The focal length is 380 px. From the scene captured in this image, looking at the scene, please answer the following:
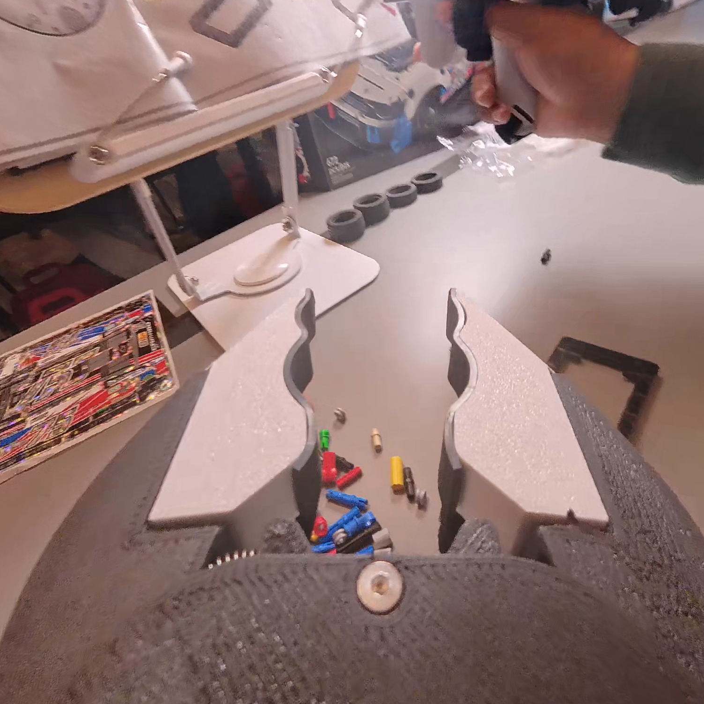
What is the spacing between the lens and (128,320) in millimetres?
418

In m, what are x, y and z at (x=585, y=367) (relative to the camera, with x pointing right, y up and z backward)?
(0.151, -0.009, -0.232)

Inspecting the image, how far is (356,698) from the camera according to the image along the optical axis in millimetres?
44

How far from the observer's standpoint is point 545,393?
0.276 ft

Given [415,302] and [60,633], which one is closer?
[60,633]

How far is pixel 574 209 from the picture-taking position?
1.207 ft

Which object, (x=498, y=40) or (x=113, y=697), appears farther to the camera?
(x=498, y=40)

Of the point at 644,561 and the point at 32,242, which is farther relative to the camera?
the point at 32,242

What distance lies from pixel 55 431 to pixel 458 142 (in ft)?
2.009

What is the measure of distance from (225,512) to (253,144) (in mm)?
2203

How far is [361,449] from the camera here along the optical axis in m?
0.234

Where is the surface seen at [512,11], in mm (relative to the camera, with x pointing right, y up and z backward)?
(106, 224, -226)

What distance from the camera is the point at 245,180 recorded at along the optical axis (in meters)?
1.990

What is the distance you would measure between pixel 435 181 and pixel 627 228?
235 millimetres

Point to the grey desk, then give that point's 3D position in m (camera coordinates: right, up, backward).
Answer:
[663,292], at (0.232, 0.045, -0.259)

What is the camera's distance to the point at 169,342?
0.372 m

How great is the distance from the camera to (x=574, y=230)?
34.2cm

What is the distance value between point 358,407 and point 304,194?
1.440 feet
